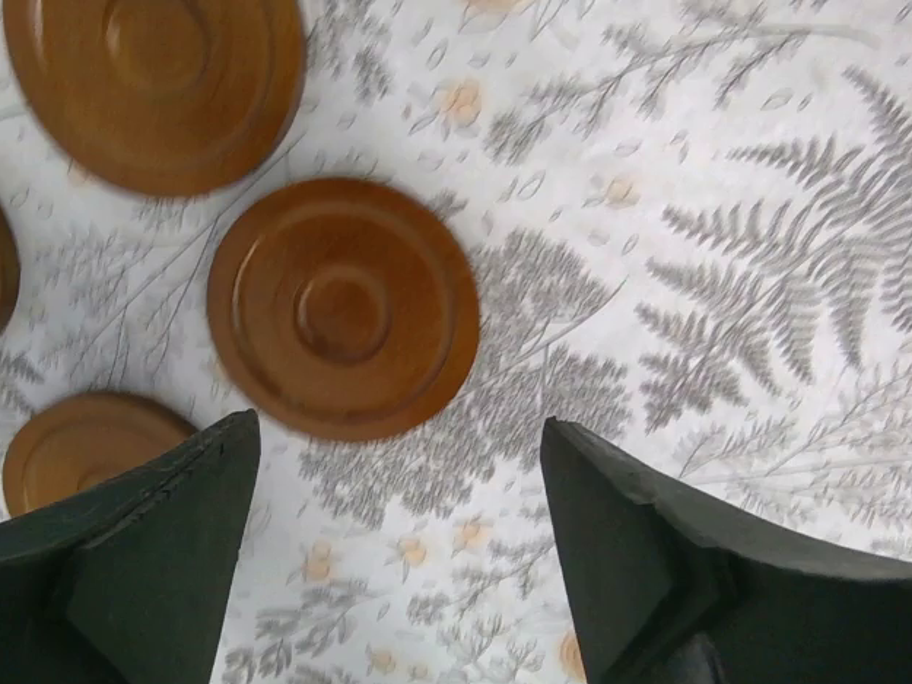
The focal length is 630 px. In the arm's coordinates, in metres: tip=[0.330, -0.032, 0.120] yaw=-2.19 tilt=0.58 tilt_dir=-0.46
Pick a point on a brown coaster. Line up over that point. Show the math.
Brown coaster: pixel (343, 302)
Going straight down, the gripper lands at: (430, 327)
Offset right in the image ~ -0.034 m
Offset up in the image ~ 0.009 m
Image right, in the arm's axes = (cos(yaw), sin(yaw)) = (cos(-2.19), sin(-2.19)) = (-0.580, -0.814)
Image up, in the arm's axes = (-sin(yaw), cos(yaw)) = (0.814, -0.580)
Move = offset right * image right + offset up * image up = -0.034 * (-0.580, -0.814) + 0.009 * (0.814, -0.580) = (0.027, 0.022) m
Target = tip + move = (0.330, -0.032) + (0.027, 0.022) = (0.357, -0.010) m
Distance to move = sqrt(0.027**2 + 0.022**2) = 0.035 m
Lined up before the move (within 0.02 m)? 0.035 >= 0.02, so no
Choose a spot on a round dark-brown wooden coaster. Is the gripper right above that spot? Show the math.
Round dark-brown wooden coaster: pixel (158, 79)
Going straight down, the gripper lands at: (430, 327)
Offset right in the image ~ -0.101 m
Offset up in the image ~ 0.091 m
Image right, in the arm's axes = (cos(yaw), sin(yaw)) = (cos(-2.19), sin(-2.19)) = (-0.580, -0.814)
Image up, in the arm's axes = (-sin(yaw), cos(yaw)) = (0.814, -0.580)
Move = offset right * image right + offset up * image up = -0.101 * (-0.580, -0.814) + 0.091 * (0.814, -0.580) = (0.133, 0.029) m
Target = tip + move = (0.330, -0.032) + (0.133, 0.029) = (0.463, -0.003) m
Distance to move = sqrt(0.133**2 + 0.029**2) = 0.136 m
Lined up (within 0.02 m)? 0.136 >= 0.02, so no
